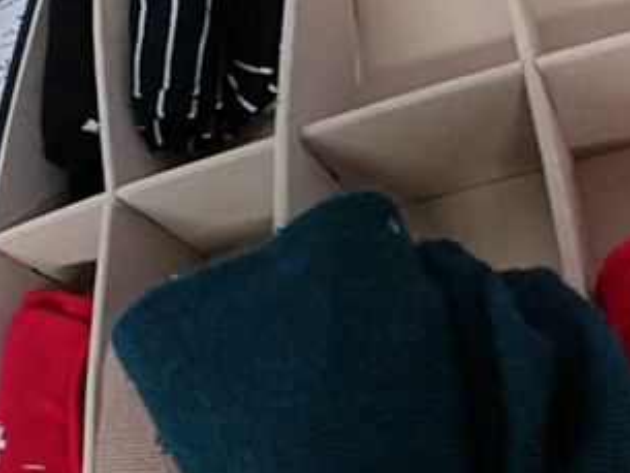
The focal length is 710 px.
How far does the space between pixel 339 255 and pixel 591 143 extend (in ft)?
0.362

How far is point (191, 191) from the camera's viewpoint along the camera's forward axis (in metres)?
0.186

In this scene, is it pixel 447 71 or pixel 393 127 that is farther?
pixel 447 71

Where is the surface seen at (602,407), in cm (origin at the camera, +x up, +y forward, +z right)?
(-2.0, 7.6, 3.3)

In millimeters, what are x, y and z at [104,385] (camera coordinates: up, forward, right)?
(-35, 159, -50)

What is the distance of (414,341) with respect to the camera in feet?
0.252

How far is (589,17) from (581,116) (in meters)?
0.050

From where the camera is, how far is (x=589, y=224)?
168mm

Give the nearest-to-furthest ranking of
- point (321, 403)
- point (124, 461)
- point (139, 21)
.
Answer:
point (321, 403) → point (124, 461) → point (139, 21)

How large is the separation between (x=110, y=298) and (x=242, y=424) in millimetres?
112

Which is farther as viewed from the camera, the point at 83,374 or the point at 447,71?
the point at 447,71

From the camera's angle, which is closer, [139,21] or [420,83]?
[420,83]

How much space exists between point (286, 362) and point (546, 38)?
0.154m

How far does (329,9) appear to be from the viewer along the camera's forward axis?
0.201 m

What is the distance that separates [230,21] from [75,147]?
0.070 metres

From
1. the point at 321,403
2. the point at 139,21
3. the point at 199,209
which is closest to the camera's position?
the point at 321,403

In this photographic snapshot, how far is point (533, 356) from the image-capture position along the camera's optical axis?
0.257 feet

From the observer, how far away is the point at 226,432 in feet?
0.249

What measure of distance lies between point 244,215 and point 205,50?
6.5cm

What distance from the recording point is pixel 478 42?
0.667ft

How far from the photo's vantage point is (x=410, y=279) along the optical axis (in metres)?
0.083

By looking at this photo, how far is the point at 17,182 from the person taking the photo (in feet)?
0.756

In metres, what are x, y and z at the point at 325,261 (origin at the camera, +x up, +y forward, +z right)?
(-0.003, 0.083, 0.001)
